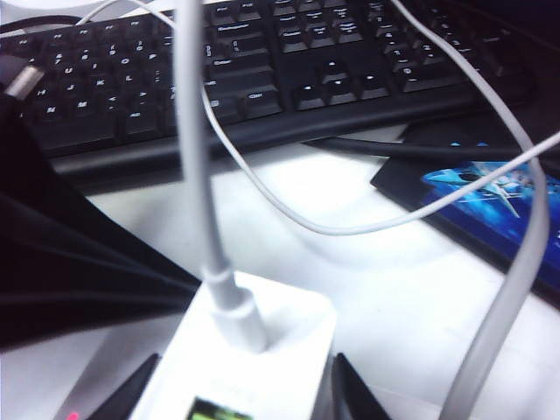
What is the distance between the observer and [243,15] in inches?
11.41

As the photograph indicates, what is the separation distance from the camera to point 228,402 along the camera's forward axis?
0.257ft

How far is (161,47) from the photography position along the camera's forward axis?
0.273 metres

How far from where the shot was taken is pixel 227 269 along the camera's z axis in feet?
0.244

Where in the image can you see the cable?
[197, 157]

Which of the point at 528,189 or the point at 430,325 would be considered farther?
the point at 528,189

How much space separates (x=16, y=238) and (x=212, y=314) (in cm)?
6.6

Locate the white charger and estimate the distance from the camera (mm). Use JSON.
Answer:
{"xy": [255, 368], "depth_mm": 82}

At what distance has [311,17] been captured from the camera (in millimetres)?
281

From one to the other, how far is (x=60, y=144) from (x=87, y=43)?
9.8 cm

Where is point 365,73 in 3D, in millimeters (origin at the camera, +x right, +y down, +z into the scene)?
(50, -84, 246)

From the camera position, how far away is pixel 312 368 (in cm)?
8.2

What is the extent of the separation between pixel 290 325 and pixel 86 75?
0.802 feet

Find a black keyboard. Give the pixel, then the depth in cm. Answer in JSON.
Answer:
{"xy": [263, 71], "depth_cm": 25.2}

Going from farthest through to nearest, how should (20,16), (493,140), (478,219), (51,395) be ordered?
(20,16) > (493,140) > (478,219) > (51,395)

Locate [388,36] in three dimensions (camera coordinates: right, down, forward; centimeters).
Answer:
(6.8, -11.3, 26.2)

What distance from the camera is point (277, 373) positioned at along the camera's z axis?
0.267 feet

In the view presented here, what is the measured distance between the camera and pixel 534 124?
0.764 feet

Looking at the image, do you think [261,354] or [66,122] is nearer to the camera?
[261,354]

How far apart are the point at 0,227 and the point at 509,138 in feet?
0.793
